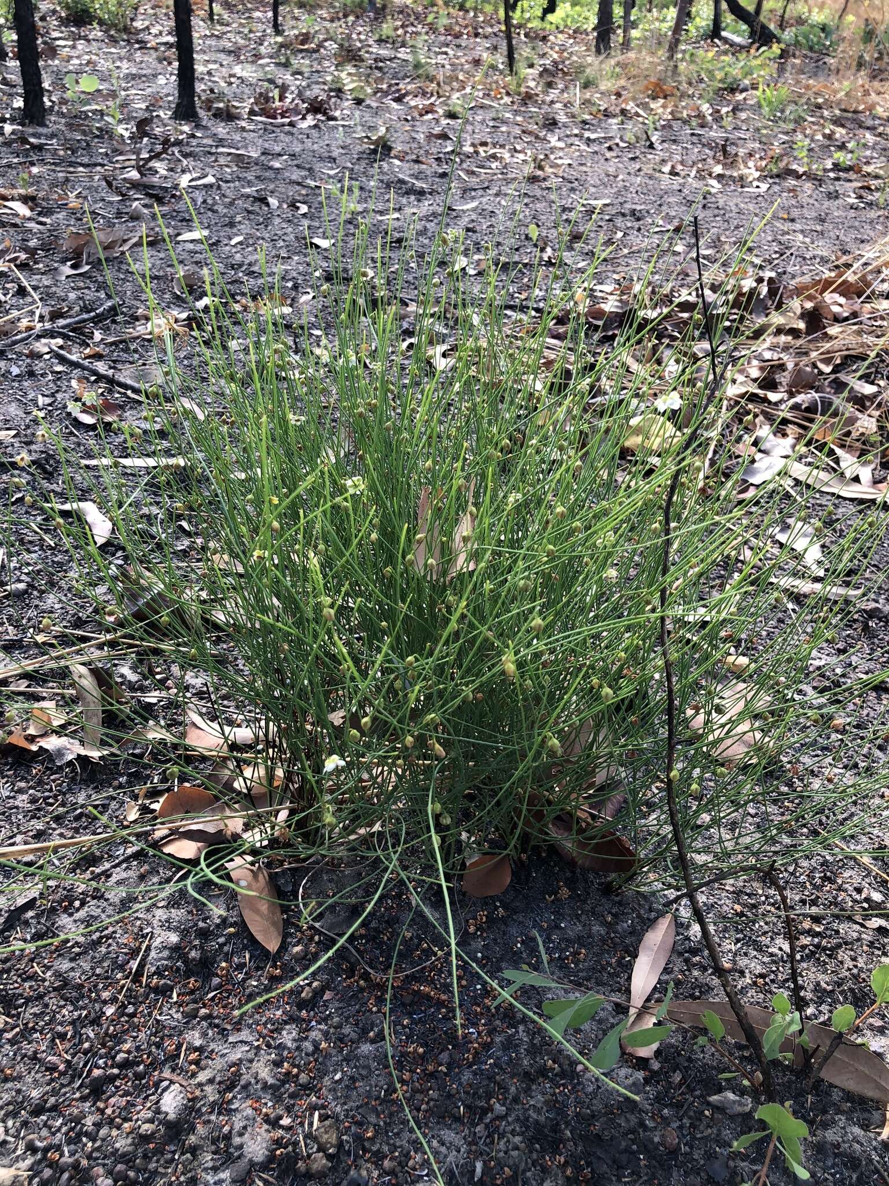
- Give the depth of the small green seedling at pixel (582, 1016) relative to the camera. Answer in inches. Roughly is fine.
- 23 inches.
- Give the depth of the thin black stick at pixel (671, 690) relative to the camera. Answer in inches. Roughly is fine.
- 23 inches.
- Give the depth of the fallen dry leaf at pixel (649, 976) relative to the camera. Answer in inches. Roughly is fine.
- 27 inches.
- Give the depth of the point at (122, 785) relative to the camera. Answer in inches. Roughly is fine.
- 30 inches.
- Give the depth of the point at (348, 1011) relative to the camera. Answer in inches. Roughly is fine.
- 26 inches.
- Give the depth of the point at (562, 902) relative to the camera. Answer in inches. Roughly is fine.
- 29 inches.
